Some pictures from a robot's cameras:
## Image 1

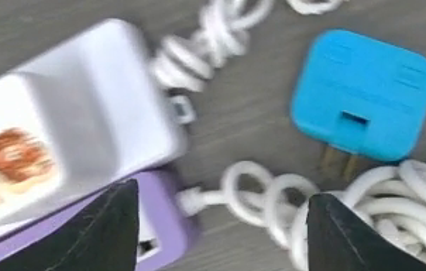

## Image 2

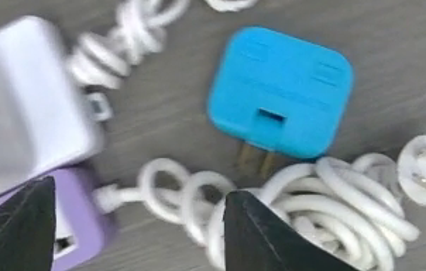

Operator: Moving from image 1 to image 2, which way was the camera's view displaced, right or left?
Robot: right
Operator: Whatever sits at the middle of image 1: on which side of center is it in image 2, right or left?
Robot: left
